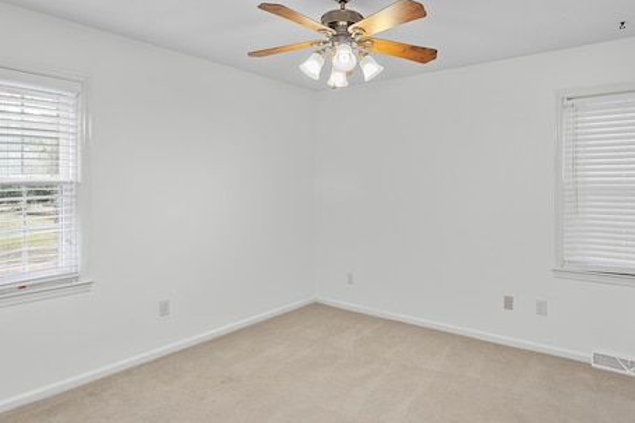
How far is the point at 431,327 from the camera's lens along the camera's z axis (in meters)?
4.24

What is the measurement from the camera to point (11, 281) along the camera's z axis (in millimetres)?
2847

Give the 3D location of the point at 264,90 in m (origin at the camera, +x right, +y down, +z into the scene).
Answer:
(-0.53, -1.22, 4.43)

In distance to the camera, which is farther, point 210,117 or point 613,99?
point 210,117

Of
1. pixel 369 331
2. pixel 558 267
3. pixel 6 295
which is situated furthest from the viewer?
pixel 369 331

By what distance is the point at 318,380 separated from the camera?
3194 mm

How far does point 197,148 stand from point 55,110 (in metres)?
1.13

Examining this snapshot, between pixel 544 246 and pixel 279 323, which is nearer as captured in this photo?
pixel 544 246

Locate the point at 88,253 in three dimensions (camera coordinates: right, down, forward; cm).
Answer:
(-159, 29, 320)

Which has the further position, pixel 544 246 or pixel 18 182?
pixel 544 246

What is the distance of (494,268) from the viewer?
3.86 m

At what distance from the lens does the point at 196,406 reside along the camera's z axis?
285cm

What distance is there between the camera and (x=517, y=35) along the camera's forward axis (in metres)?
3.07

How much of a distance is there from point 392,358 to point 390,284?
1081mm

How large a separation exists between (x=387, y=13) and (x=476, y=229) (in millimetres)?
2517

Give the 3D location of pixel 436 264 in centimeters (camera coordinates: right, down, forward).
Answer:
(113, 50, 422)

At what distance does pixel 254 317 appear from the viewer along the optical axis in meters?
4.45

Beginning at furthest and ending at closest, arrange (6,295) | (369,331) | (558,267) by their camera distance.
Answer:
(369,331) > (558,267) > (6,295)

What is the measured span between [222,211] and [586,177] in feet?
10.1

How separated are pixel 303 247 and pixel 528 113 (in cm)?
267

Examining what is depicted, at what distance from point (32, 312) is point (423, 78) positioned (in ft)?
11.8

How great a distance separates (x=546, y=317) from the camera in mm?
3608

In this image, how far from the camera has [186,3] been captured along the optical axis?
2623 mm
